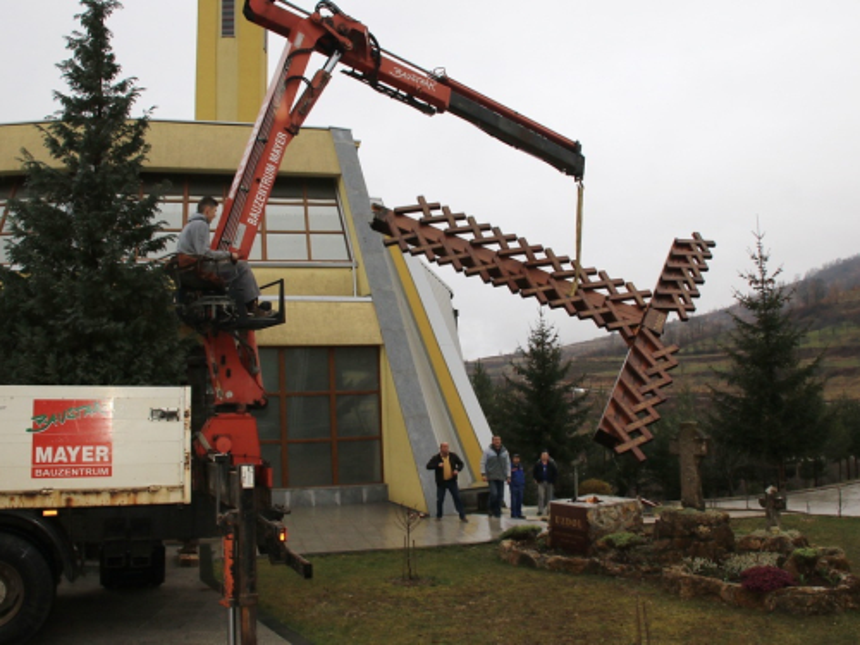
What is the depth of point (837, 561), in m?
9.047
